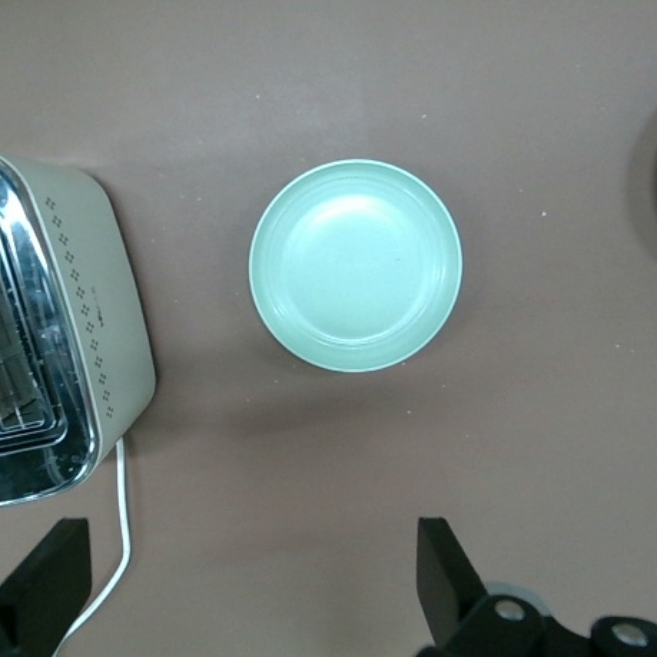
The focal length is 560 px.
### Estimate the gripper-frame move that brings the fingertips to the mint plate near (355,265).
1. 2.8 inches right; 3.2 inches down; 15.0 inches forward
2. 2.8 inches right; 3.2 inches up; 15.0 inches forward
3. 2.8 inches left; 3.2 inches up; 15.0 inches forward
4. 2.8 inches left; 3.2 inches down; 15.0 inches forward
2. 2.8 inches right; 3.2 inches up; 15.0 inches forward

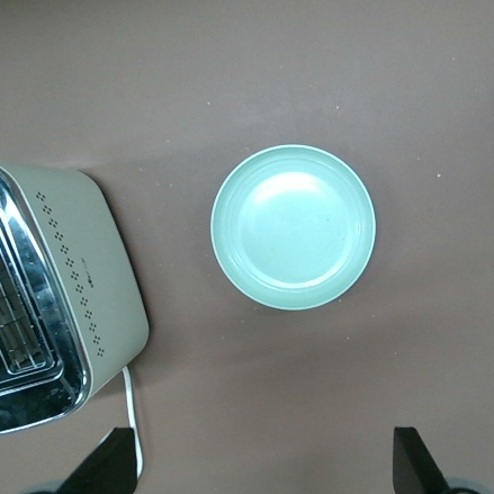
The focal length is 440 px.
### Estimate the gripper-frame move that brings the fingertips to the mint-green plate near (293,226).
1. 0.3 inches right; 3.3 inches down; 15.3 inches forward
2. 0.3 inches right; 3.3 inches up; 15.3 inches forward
2. 0.3 inches right; 3.3 inches up; 15.3 inches forward

